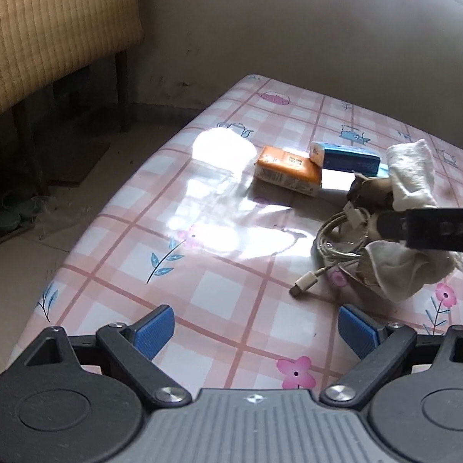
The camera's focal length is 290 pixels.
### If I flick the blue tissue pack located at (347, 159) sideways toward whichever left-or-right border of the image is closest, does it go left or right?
right

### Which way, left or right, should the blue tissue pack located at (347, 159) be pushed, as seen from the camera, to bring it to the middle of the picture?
left

